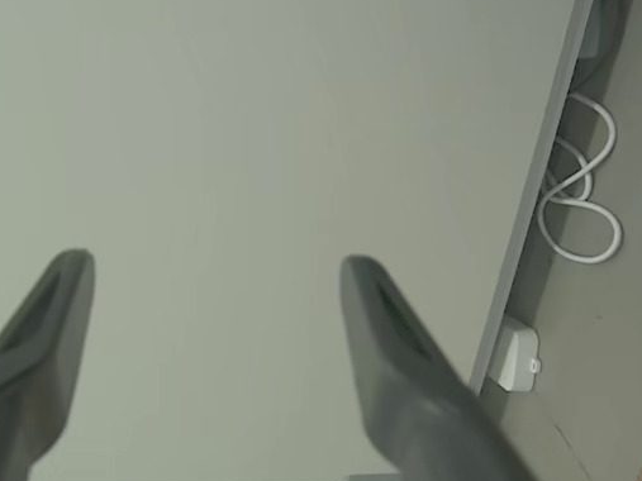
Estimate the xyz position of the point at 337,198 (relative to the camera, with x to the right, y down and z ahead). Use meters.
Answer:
(0.017, -0.051, 0.757)

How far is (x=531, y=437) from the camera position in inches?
36.80

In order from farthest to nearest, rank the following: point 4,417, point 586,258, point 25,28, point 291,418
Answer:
point 291,418
point 586,258
point 25,28
point 4,417

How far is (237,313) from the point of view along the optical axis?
2.646ft

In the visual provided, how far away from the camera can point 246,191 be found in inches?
28.63

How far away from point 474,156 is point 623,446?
1.214 feet

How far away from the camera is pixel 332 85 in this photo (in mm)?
689

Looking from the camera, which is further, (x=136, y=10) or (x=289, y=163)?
(x=289, y=163)

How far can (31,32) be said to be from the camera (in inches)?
23.35

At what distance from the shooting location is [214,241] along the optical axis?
0.75 metres

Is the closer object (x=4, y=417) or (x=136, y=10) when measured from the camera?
(x=4, y=417)

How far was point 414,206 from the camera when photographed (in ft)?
2.57

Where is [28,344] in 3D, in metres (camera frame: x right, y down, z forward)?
(-0.039, 0.014, 0.078)

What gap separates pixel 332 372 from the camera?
88.5 cm

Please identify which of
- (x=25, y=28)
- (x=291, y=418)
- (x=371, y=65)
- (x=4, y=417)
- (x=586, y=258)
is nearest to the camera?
(x=4, y=417)

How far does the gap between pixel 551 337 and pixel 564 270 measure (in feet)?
0.32

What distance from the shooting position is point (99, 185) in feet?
2.25

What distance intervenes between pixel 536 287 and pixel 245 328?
0.42 metres

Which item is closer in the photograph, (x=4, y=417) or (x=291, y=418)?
(x=4, y=417)

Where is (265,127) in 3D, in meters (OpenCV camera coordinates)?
(-0.064, -0.127, 0.696)

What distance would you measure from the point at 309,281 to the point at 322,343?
0.10 meters

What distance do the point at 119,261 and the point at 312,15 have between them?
0.36 m

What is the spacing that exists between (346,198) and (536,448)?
0.47 metres
